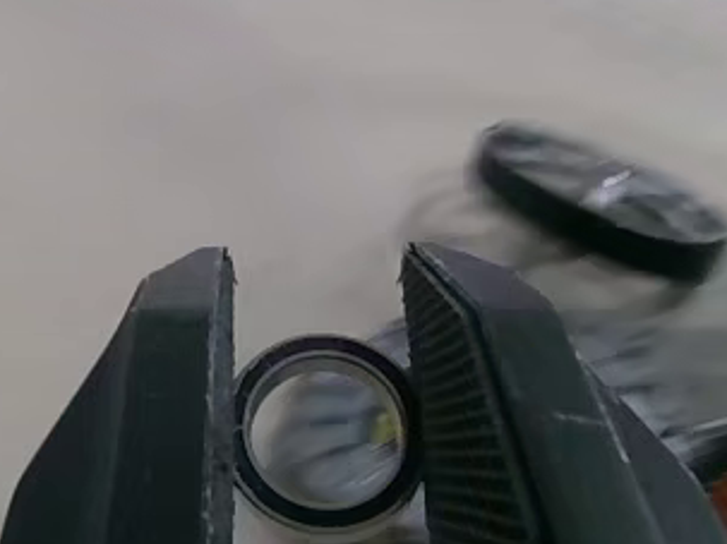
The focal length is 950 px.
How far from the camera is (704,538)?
67mm

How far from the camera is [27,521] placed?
0.064 m

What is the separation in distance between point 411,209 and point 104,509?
25.7 centimetres

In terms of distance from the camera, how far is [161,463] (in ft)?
0.214

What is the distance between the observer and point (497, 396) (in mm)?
73

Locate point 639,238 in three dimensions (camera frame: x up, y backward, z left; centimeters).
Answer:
(1.0, -26.7, -7.4)

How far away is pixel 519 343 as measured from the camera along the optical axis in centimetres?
7.8

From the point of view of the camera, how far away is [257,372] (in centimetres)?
10.3

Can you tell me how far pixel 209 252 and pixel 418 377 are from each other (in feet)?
0.078

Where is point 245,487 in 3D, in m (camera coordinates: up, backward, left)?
(-0.023, -0.101, 0.012)

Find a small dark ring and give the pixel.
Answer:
(325, 437)

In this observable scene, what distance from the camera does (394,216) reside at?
0.310 m

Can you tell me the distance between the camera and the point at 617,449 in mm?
70
